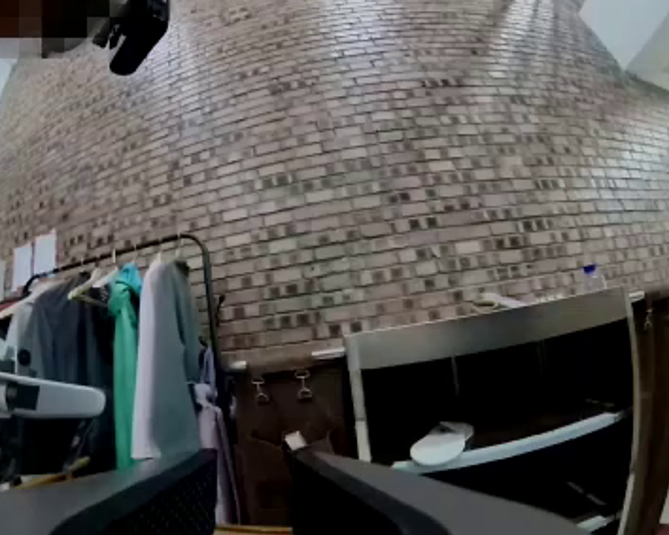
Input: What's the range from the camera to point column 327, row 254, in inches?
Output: About 44.5 in.
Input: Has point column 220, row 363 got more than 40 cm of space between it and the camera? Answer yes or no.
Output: Yes.
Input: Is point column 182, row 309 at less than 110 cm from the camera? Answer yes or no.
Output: Yes.
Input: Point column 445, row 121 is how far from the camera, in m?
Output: About 1.287 m.
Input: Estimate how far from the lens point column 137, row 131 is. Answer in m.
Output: About 1.294 m.
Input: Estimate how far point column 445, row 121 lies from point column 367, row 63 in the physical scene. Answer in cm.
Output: About 48.9 cm.
